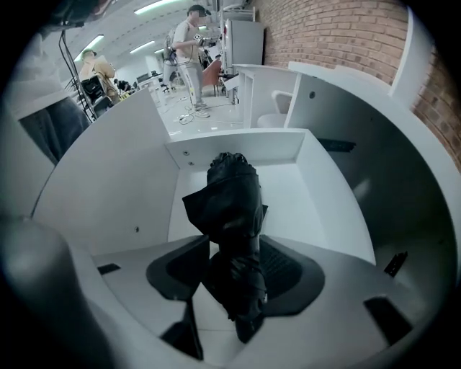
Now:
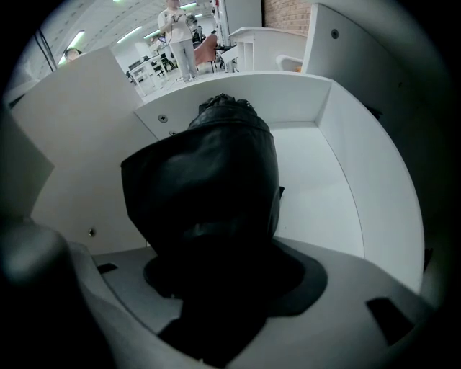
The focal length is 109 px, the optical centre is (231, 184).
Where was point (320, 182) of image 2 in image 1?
[294, 202]
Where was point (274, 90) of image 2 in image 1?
[264, 140]
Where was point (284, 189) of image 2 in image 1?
[267, 207]
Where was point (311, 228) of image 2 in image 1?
[287, 232]
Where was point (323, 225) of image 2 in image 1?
[296, 230]
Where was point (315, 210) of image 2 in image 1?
[290, 220]
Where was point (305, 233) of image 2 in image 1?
[282, 235]
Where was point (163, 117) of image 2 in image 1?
[186, 152]
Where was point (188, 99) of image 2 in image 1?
[206, 144]
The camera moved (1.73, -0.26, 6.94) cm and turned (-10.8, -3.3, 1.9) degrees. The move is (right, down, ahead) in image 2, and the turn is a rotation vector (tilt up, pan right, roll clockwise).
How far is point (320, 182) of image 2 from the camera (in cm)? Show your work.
In image 1: (294, 202)
Lens distortion: too large to triangulate
Depth by eye ≈ 11.5 cm
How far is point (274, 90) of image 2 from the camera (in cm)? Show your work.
In image 1: (264, 140)
Lens distortion: too large to triangulate
Depth by eye ≈ 11.2 cm
